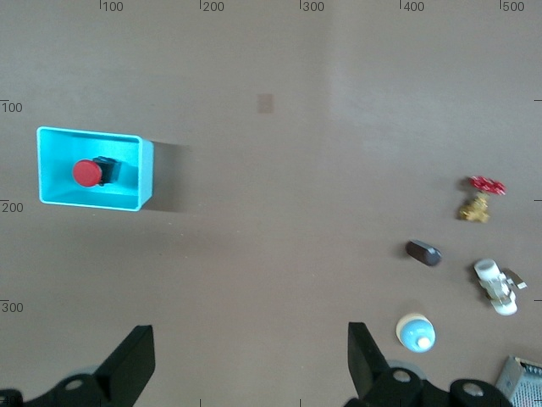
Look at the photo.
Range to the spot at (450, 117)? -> Estimated at 0.526 m.
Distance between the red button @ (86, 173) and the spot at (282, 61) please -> Close to 0.330 m.
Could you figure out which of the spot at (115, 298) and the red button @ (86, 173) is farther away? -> The spot at (115, 298) sits farther back.
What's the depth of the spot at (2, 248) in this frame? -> Approximately 0.553 m.
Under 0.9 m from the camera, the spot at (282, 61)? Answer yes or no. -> Yes
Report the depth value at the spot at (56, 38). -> Depth: 0.490 m.
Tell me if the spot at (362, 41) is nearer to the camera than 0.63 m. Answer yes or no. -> Yes
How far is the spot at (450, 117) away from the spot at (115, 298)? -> ~0.644 m
